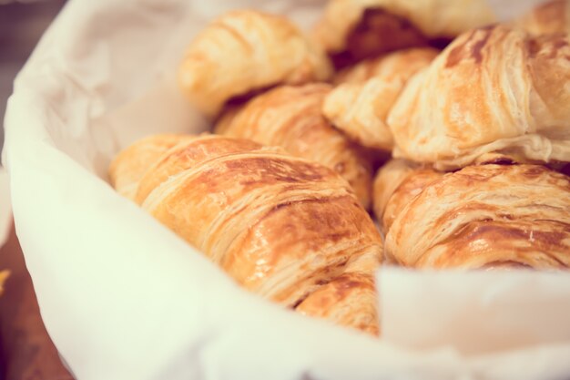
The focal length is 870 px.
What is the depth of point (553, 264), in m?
0.323
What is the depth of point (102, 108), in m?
0.449
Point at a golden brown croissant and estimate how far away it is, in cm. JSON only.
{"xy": [267, 222], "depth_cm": 34.2}
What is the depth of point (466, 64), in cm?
38.0
